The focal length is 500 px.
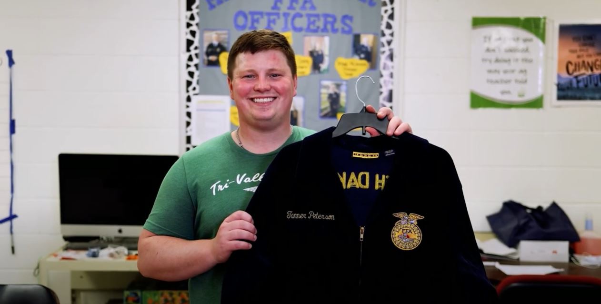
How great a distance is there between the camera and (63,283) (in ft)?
8.09

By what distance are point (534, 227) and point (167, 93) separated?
2096 mm

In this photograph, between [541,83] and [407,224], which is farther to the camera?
[541,83]

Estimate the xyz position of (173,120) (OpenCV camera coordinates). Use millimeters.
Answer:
(-722, -180, 2855)

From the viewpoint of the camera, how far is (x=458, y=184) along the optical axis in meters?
1.34

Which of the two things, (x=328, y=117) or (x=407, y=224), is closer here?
(x=407, y=224)

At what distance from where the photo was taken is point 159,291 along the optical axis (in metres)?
2.50

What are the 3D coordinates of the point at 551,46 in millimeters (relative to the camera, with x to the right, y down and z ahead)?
(1420, -594, 2838)

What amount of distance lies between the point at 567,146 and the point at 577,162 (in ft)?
0.35

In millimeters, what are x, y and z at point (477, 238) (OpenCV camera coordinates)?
(997, 488, 2820)

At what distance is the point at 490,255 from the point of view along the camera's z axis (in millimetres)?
2598

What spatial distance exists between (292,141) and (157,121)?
159cm

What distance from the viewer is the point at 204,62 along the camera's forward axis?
2.84 m

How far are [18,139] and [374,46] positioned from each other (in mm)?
2086

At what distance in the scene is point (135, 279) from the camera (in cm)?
271

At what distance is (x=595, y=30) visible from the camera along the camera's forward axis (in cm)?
282

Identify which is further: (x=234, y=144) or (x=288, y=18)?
(x=288, y=18)

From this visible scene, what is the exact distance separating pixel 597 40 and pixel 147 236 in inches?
105

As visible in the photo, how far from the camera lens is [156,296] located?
2508 millimetres

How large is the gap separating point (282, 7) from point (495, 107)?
52.5 inches

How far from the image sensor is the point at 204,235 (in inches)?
56.4
